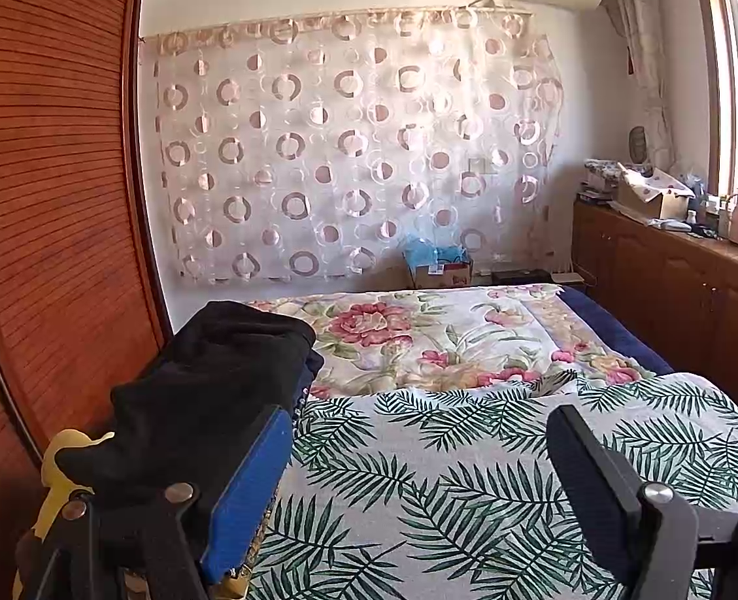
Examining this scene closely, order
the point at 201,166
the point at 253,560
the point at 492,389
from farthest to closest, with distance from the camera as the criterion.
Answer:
the point at 201,166 > the point at 492,389 > the point at 253,560

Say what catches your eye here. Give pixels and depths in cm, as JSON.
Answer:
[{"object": "leaf-print bed cover", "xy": [461, 524], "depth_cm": 29.6}]

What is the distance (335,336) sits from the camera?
118.9cm

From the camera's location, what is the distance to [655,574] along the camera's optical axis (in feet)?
0.143

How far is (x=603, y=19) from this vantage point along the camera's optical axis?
62.67 inches

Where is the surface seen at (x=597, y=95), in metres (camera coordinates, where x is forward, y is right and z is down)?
(1.776, 1.231, -1.159)

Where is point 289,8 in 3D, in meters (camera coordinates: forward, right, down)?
(1.614, -0.443, -1.452)

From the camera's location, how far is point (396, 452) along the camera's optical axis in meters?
0.390

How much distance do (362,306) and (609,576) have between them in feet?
3.960

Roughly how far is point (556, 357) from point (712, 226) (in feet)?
3.747

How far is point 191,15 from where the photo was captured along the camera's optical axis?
1575 mm

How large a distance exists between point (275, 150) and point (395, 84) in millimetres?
668

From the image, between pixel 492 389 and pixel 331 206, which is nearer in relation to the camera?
pixel 492 389

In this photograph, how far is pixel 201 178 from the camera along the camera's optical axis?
190.8cm

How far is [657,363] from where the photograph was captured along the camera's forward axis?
34.65 inches

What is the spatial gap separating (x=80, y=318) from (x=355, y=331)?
2.574ft

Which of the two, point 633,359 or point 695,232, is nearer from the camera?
point 633,359

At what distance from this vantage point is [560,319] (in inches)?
46.90
